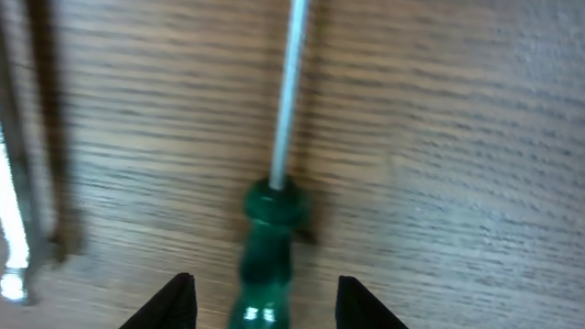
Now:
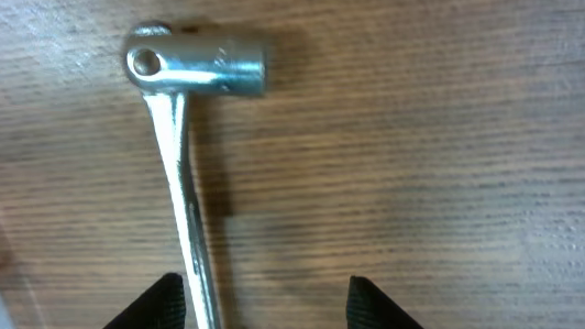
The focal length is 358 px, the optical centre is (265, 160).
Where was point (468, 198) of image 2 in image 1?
[340, 96]
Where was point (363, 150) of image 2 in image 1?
[227, 6]
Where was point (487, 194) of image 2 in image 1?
[360, 95]
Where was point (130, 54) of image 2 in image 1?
out of view
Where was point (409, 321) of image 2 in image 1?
on the gripper
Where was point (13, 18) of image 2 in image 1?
out of view
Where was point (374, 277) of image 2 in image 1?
[224, 175]
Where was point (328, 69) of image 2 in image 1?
out of view
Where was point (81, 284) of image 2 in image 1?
out of view
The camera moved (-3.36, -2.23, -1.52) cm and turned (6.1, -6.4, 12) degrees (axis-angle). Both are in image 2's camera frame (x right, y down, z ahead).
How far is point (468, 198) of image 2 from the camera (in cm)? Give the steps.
In image 1: (340, 96)
Lens distortion: small
Corrected for the turn = (340, 96) rotated by (-6.1, 6.4, -12) degrees = (370, 115)
Disparity in x = 370 - 468 = -98 px
Pixels from centre = 370 - 265 = 105 px
Depth = (focal length * move right - pixels from centre * move ahead) / disparity = (358 * (-3.36) - 105 * (-1.52)) / (-98) = (-1202.88 - (-159.6)) / (-98) = -1043.28 / (-98) = 10.6 cm
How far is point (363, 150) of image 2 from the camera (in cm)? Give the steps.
In image 1: (227, 6)
Lens distortion: small
Corrected for the turn = (227, 6) rotated by (-6.1, 6.4, -12) degrees = (242, 57)
Disparity in x = 242 - 363 = -121 px
Pixels from centre = 242 - 265 = -23 px
Depth = (focal length * move right - pixels from centre * move ahead) / disparity = (358 * (-3.36) - (-23) * (-1.52)) / (-121) = (-1202.88 - 34.96) / (-121) = -1237.84 / (-121) = 10.2 cm
